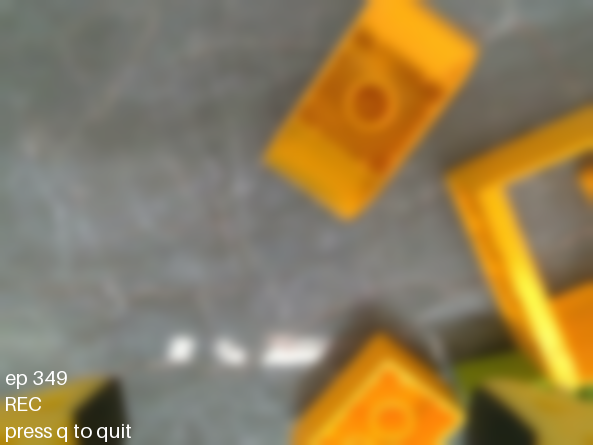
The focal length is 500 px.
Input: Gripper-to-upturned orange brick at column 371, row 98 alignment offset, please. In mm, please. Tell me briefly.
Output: 20 millimeters right and 43 millimeters up, roughly.
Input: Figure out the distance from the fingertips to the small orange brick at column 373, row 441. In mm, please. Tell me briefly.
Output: approx 73 millimeters
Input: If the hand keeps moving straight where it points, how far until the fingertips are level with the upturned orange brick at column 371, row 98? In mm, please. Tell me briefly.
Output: Something like 65 millimeters.
